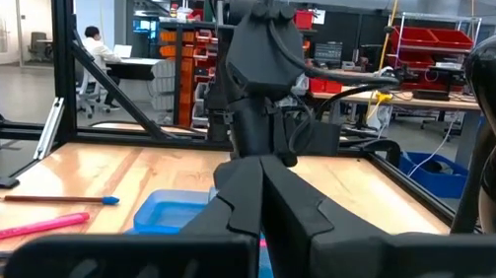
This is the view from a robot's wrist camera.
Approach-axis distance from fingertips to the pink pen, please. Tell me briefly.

I'd say 26.0 centimeters.

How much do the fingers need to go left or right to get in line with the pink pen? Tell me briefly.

It comes to 21.8 centimeters to the left.

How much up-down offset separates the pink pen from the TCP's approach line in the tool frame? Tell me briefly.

Shift 22.9 centimeters down to line up.

